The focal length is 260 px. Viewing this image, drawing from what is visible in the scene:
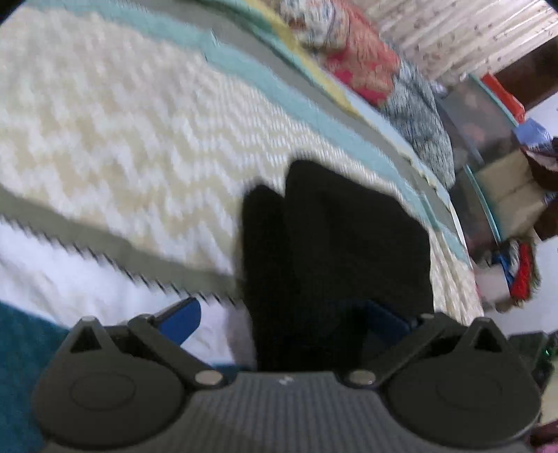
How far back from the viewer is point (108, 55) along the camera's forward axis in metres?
0.158

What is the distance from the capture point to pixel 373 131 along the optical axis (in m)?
0.520

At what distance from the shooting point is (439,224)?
1.838 ft

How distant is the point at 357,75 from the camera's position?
517 millimetres

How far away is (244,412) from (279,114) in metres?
0.316

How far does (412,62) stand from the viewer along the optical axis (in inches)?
39.78

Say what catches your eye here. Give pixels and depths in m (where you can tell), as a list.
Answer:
- black pants [335,237]
- chevron bedspread [105,132]: 0.139 m

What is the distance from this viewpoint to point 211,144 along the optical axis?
0.203m

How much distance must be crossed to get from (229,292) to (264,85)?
0.934ft

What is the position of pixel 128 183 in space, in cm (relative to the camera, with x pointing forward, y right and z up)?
(14.1, -10.1, 3.6)

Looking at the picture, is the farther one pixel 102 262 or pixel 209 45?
pixel 209 45

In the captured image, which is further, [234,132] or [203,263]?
[234,132]

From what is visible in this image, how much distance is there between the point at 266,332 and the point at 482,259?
3.250 ft

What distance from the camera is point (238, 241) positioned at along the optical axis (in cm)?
18.3

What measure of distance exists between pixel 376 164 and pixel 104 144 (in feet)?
1.372

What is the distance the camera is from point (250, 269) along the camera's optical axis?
17.7cm

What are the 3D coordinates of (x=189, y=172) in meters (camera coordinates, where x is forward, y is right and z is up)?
(0.177, -0.071, 0.049)

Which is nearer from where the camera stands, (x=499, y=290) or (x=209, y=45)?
(x=209, y=45)
